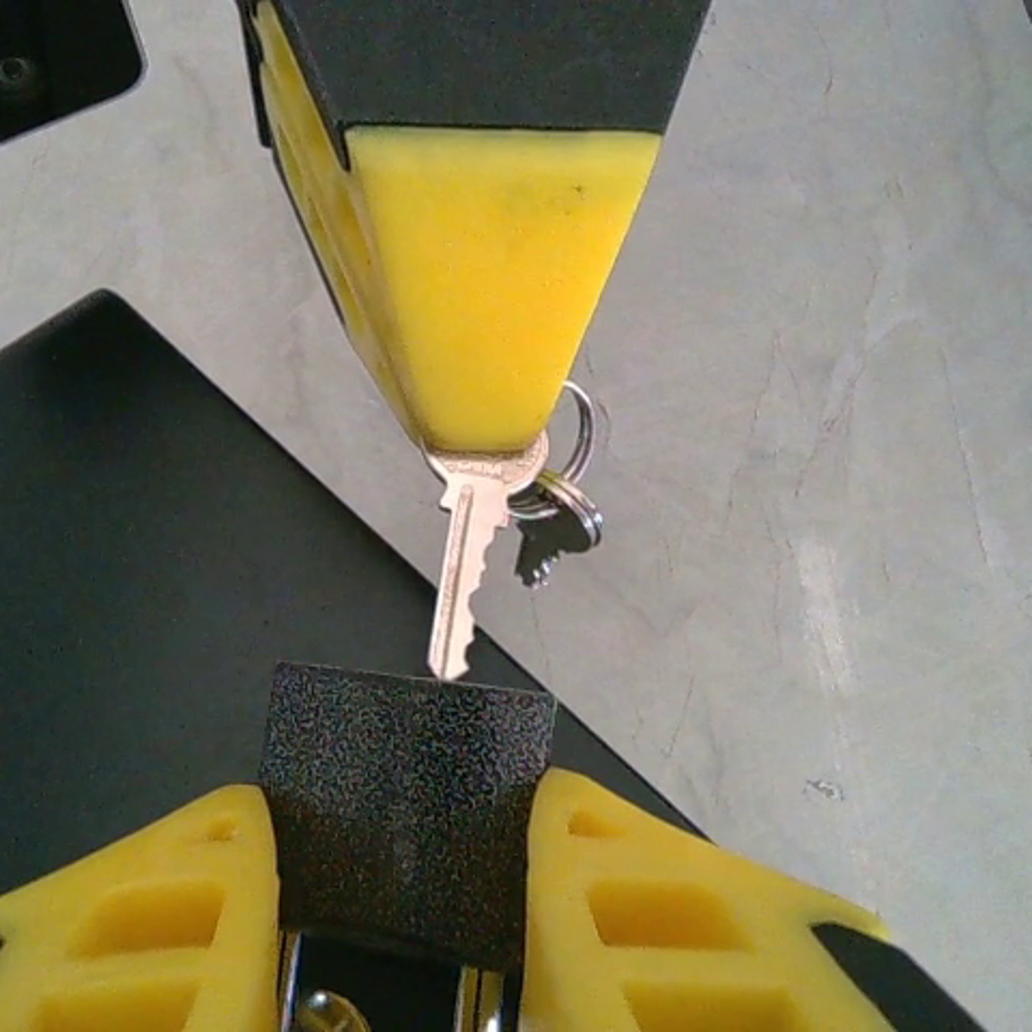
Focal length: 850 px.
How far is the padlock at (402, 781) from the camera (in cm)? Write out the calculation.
Real size ≈ 2.7 cm
Edges: (377, 948), (418, 678)
Size in the image = √((418 - 377)² + (948 - 678)²) = 273 px
Distance = focal length × real size / size in the image = 850 × 2.7 / 273 = 8.4 cm
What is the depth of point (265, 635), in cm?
11.7
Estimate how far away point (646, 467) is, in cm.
33.2
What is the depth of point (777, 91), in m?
0.432
